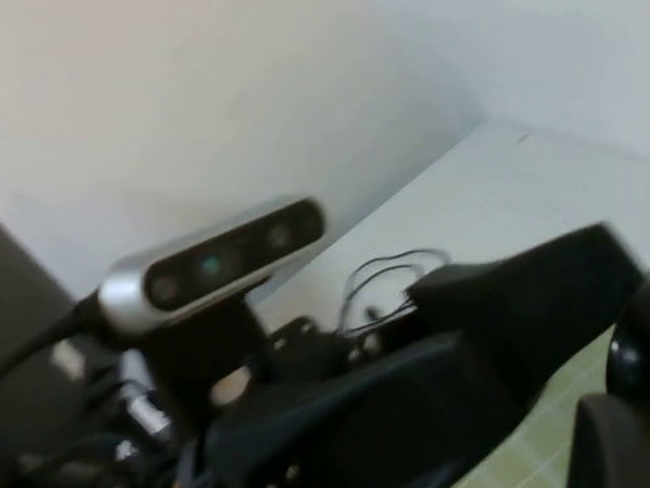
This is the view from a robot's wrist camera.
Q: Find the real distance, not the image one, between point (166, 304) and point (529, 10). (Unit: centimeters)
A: 70.8 cm
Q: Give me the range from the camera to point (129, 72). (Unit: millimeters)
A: 1105 mm
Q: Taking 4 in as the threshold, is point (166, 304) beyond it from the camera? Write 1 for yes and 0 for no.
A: 1
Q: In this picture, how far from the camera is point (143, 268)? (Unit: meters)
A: 0.255 m
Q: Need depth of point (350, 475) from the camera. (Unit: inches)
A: 7.2 in
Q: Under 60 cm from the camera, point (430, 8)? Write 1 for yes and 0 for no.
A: 0
